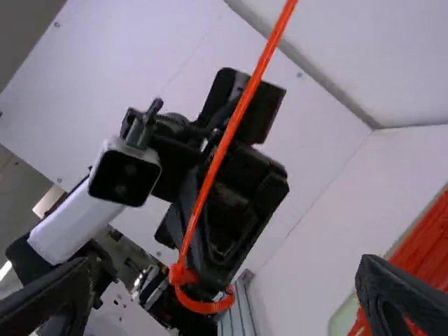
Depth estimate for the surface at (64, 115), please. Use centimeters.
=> 83.5 centimeters
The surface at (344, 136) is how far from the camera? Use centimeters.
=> 87.6 centimeters
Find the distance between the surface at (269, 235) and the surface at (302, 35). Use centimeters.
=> 60.9 centimeters
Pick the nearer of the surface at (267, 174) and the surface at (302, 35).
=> the surface at (267, 174)
